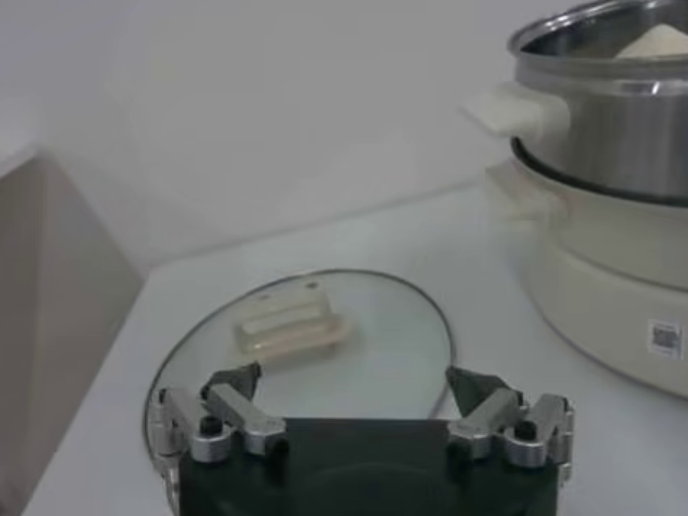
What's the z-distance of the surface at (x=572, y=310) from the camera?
35.3 centimeters
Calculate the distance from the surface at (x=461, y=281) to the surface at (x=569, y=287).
14.2 centimeters
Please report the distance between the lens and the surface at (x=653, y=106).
23.2 centimeters
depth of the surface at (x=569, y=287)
34.7 centimeters
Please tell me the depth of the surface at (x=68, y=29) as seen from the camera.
53.9 centimeters
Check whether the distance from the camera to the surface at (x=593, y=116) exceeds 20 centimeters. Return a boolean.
true
